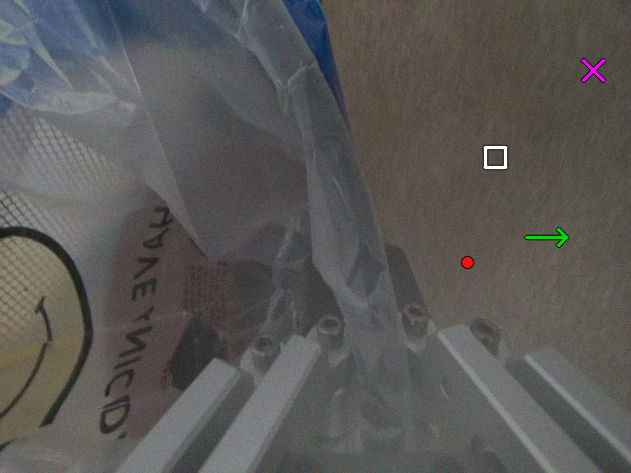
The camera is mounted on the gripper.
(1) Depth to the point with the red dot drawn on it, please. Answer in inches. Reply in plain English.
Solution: The distance between the lens and the point with the red dot drawn on it is 11in.
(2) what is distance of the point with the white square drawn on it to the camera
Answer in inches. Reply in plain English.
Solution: In this image, the depth of the point with the white square drawn on it is roughly 11in.
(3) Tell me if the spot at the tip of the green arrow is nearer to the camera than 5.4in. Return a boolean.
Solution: False
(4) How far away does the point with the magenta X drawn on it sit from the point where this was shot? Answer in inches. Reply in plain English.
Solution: From the lens, the point with the magenta X drawn on it is about 10in away.
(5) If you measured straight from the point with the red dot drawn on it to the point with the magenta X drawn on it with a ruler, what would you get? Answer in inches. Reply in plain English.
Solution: The estimated distance from the point with the magenta X drawn on it to the point with the red dot drawn on it is 6in.
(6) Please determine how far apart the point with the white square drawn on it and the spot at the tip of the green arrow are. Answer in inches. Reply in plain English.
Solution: The Euclidean distance from the point with the white square drawn on it to the spot at the tip of the green arrow measures 3in.
